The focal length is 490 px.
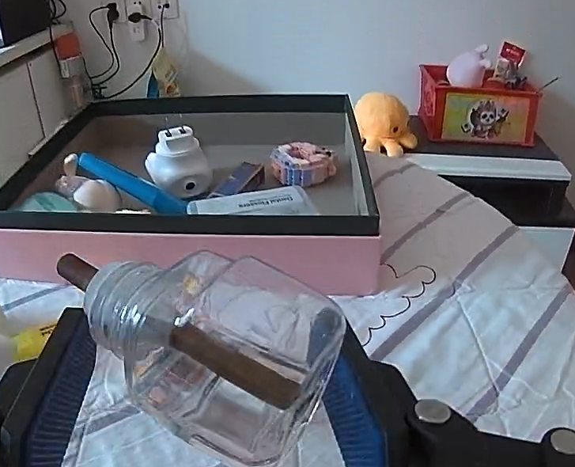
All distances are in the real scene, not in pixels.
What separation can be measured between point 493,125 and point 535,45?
14.12 inches

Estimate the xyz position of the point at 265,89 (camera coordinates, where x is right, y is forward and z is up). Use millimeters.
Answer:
(-61, 1460, 440)

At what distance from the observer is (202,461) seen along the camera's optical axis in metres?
0.216

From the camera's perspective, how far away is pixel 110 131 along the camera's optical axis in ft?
1.646

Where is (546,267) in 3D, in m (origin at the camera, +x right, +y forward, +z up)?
(0.199, 0.335, -0.028)

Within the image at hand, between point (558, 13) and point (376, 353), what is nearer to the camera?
point (376, 353)

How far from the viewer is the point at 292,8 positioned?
1.317 metres

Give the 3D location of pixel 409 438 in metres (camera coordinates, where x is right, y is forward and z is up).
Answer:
(0.022, 0.078, -0.036)

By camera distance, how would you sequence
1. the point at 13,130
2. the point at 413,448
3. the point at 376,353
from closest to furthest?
1. the point at 413,448
2. the point at 376,353
3. the point at 13,130

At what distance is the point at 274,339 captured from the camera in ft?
0.335

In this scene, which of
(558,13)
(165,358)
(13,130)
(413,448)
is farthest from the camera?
(558,13)

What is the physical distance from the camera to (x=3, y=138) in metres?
1.091

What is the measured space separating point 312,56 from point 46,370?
1.429m

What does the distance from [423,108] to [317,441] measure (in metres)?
1.322

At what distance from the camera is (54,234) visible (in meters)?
0.302

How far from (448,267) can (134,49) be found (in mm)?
1346

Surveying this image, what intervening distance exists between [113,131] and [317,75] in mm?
1034

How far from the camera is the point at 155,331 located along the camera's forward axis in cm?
10.1

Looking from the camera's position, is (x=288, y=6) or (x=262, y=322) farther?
(x=288, y=6)

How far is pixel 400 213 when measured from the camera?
39.7 cm

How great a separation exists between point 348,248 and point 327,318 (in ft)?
0.630

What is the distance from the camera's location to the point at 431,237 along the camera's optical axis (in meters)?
0.367

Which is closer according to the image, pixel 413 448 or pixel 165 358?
pixel 413 448
